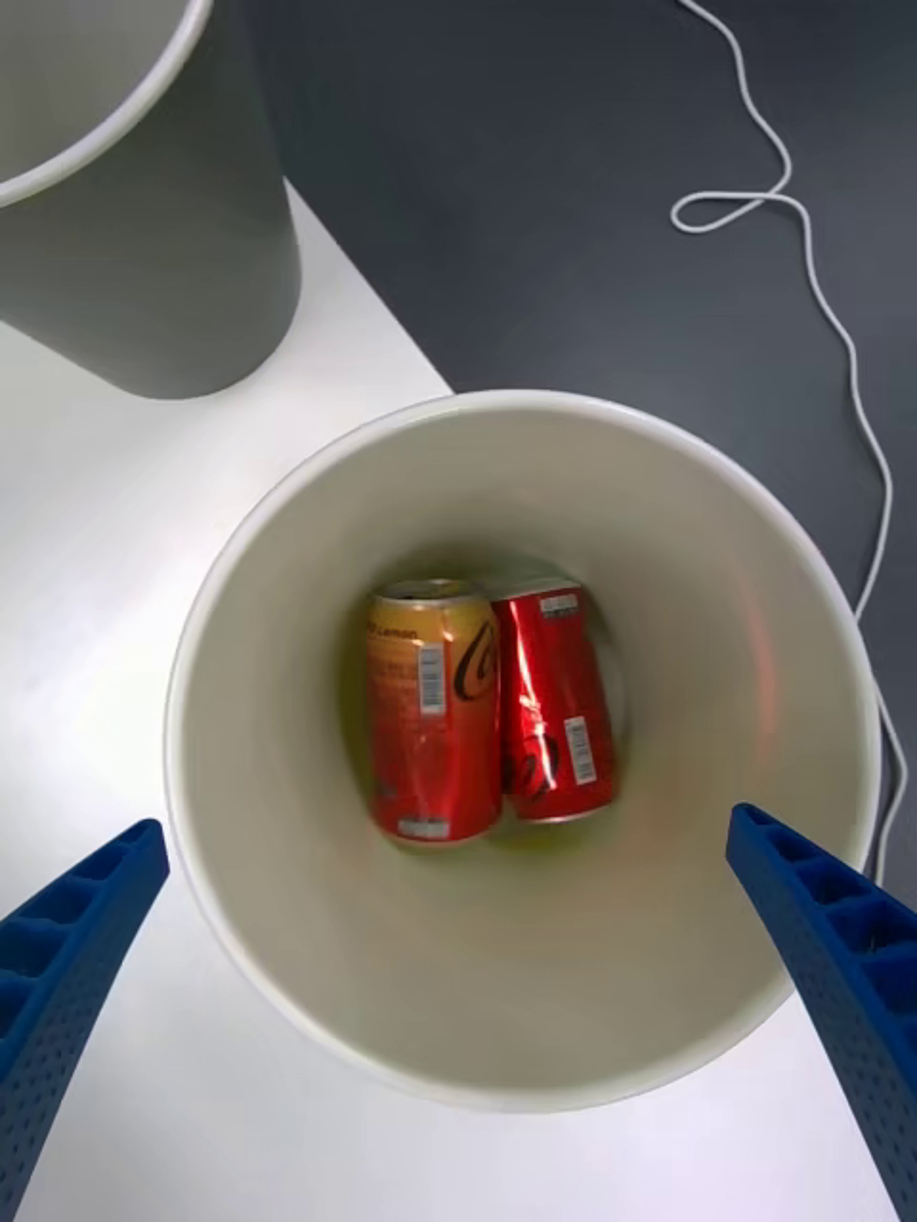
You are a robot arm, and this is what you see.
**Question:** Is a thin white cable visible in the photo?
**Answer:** Yes, it is.

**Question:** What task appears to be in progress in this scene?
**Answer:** Placing drink cans into, or removing them from, a bin

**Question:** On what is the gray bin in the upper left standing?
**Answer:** On a white surface

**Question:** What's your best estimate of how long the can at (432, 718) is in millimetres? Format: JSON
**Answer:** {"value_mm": 120}

